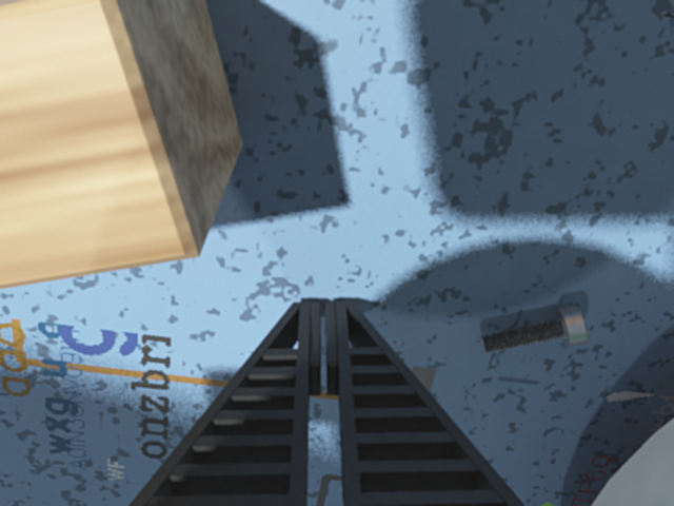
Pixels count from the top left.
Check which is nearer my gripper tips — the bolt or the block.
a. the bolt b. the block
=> a
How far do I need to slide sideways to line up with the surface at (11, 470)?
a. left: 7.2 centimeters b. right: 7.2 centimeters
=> a
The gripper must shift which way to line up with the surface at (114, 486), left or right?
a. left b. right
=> a
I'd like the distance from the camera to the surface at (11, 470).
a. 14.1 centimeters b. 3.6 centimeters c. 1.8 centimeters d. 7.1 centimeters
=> a
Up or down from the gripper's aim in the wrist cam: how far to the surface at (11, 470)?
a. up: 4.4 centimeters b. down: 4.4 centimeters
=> b
